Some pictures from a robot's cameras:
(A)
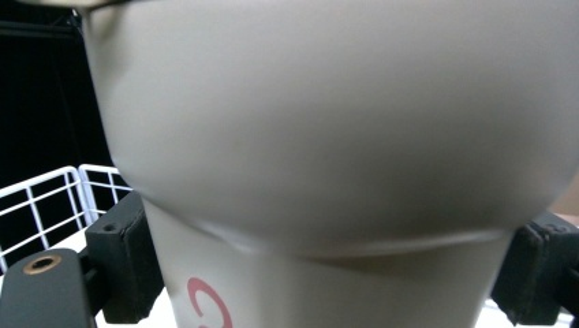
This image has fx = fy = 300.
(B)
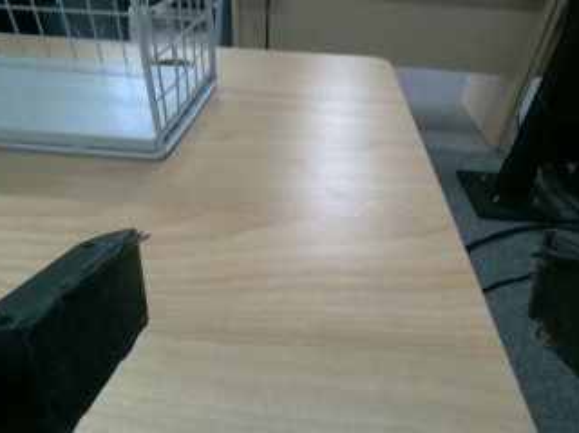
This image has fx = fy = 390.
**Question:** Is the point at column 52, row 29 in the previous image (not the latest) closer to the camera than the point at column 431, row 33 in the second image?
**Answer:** Yes

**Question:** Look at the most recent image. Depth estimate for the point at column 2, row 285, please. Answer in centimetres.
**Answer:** About 18.2 cm

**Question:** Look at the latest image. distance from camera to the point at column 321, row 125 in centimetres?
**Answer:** About 32.3 cm

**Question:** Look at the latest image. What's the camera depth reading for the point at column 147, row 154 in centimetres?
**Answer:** About 27.2 cm

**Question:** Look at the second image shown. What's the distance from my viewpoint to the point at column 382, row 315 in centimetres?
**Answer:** About 17.3 cm

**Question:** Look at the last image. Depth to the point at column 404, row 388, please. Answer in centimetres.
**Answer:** About 14.6 cm

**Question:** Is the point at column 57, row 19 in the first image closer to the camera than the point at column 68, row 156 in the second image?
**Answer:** No

